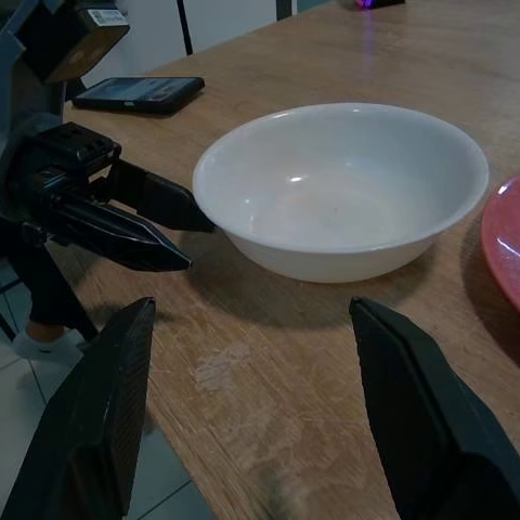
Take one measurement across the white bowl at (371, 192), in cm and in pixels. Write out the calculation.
True size ≈ 13.6 cm
Edges: (194, 192), (483, 192)
Size in the image = 483 - 194 = 289 px
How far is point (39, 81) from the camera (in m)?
0.201
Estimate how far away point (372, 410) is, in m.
0.092
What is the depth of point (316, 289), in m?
0.224
